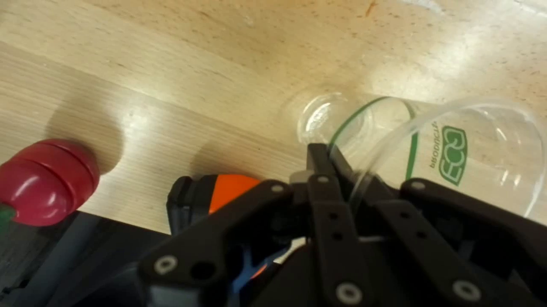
range to the spot at pixel (99, 67) (centimetres)	22.2
more remote of the spot at pixel (171, 125) and the spot at pixel (321, 162)	spot at pixel (171, 125)
the spot at pixel (186, 186) camera depth (centimetres)	24.3
the spot at pixel (407, 19)-the spot at pixel (154, 176) closer to camera	spot at pixel (407, 19)
sensor-to-spot at pixel (154, 165) distance (centimetres)	26.2
